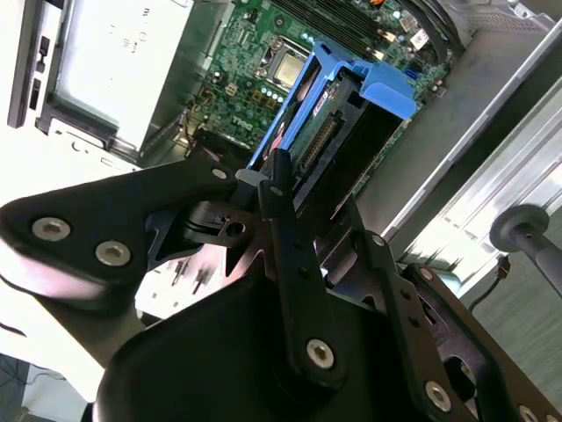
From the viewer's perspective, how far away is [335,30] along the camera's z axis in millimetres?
374

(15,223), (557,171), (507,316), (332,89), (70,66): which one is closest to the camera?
(15,223)

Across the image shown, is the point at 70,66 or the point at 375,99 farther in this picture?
the point at 70,66

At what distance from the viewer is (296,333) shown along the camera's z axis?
0.220 feet

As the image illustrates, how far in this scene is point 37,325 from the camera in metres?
0.07

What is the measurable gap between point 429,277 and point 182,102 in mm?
361

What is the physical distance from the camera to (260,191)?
0.12 m

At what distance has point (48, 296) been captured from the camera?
0.07 m

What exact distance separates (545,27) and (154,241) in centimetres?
32.1

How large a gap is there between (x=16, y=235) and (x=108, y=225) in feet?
0.05

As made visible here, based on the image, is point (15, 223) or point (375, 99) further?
point (375, 99)

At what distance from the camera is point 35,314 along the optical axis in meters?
0.07

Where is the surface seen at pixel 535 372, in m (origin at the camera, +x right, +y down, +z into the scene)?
(1.460, 0.936, 1.969)

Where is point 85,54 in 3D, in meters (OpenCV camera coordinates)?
(-0.151, -0.120, 0.266)

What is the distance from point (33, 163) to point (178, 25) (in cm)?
18.0

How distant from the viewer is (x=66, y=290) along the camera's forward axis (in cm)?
6.4

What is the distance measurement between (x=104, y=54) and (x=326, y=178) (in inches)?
9.02

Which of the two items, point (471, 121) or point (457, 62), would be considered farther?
point (457, 62)

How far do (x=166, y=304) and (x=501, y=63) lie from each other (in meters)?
0.59

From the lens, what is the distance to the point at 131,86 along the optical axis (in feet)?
0.91

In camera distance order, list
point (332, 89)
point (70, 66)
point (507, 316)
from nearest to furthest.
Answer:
point (332, 89) < point (70, 66) < point (507, 316)

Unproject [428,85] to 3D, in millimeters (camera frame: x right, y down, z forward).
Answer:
(173, -143, 401)

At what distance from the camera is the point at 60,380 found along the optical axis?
6.226ft
